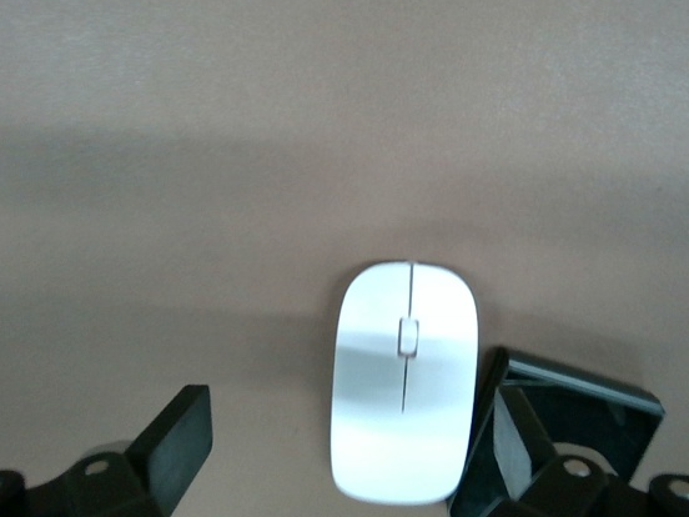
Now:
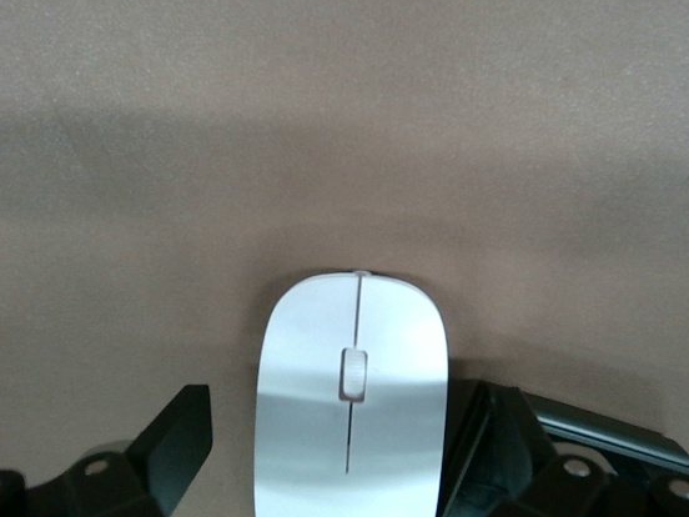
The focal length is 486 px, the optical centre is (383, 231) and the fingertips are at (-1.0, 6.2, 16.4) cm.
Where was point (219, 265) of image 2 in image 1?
[300, 258]
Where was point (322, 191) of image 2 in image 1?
[381, 201]
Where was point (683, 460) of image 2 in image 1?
[656, 406]
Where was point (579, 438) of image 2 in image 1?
[575, 388]
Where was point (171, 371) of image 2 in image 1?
[263, 339]
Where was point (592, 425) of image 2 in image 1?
[585, 379]
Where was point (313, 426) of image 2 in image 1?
[378, 375]
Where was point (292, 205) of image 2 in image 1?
[357, 212]
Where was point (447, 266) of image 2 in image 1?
[475, 258]
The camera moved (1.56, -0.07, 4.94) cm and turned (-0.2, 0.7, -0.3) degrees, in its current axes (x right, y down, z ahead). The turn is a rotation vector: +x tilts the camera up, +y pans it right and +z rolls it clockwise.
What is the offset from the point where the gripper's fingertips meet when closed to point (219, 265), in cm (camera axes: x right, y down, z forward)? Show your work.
Same point in image 1: (300, 258)
Lens distortion: small
Without the rotation = (300, 258) rotated by (0.2, -0.7, 0.3) degrees = (294, 256)
Parallax in x = 294 - 219 = 75 px
Pixels from centre = 294 - 383 = -89 px
Depth = (focal length * move right - pixels from centre * move ahead) / parallax = (486 * 1.56 - (-89) * 4.94) / 75 = (758.16 - (-439.66)) / 75 = 1197.82 / 75 = 16.0 cm
Right of the camera = (x - centre x) * depth / focal length = (219 - 383) * 16.0 / 486 = -5.4 cm
Down from the camera = (y - centre y) * depth / focal length = (265 - 231) * 16.0 / 486 = 1.1 cm
From the fingertips = (right, down, depth) - fingertips = (-5.4, 1.1, 16.0) - (-1.0, 6.2, 16.4) = (-4.4, -5.1, -0.4) cm
Would the fingertips close on that exact spot? no
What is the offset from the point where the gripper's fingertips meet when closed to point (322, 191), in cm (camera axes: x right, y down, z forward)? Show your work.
Same point in image 1: (381, 201)
Lens distortion: small
Without the rotation = (381, 201) rotated by (0.2, -0.7, 0.3) degrees = (375, 199)
Parallax in x = 375 - 322 = 53 px
Pixels from centre = 375 - 383 = -8 px
Depth = (focal length * move right - pixels from centre * move ahead) / parallax = (486 * 1.56 - (-8) * 4.94) / 53 = (758.16 - (-39.52)) / 53 = 797.68 / 53 = 15.1 cm
Right of the camera = (x - centre x) * depth / focal length = (322 - 383) * 15.1 / 486 = -1.9 cm
Down from the camera = (y - centre y) * depth / focal length = (191 - 231) * 15.1 / 486 = -1.2 cm
From the fingertips = (right, down, depth) - fingertips = (-1.9, -1.2, 15.1) - (-1.0, 6.2, 16.4) = (-0.9, -7.4, -1.3) cm
Would the fingertips close on that exact spot? no
